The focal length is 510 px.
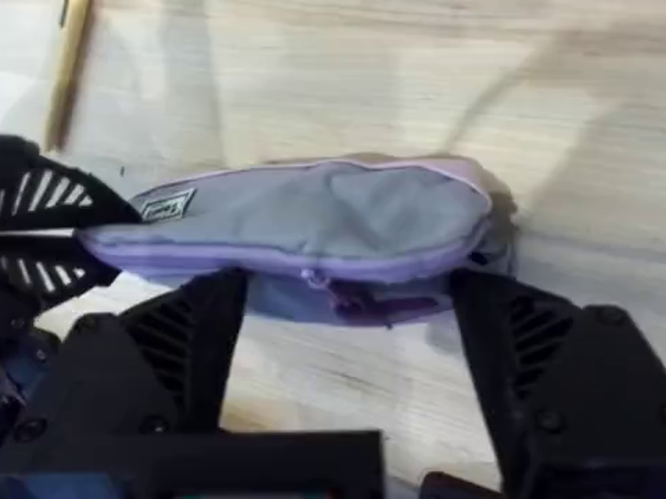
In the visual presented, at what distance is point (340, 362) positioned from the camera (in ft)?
1.03

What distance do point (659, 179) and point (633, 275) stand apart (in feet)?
0.15

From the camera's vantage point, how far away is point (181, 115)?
0.31 meters

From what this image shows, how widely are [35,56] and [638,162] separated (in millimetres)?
364

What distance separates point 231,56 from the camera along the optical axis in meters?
0.28

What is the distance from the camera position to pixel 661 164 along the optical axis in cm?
22.1

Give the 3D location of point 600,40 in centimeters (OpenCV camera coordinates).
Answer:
(11.6, -9.1, 21.7)

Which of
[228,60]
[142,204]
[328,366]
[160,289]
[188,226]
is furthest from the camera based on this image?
[160,289]

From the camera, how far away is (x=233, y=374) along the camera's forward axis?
13.74 inches

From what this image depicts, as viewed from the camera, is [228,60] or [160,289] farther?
[160,289]

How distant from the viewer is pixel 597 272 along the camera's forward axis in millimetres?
244

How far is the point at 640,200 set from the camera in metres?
0.23

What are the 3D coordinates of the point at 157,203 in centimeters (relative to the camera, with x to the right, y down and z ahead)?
(-8.8, -2.4, 25.8)

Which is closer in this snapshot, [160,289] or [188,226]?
[188,226]

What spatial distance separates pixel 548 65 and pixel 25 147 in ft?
0.77

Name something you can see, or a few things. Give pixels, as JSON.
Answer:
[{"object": "bag", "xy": [311, 222]}]

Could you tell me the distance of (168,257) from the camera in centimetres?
22.6

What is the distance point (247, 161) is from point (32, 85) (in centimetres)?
17.0
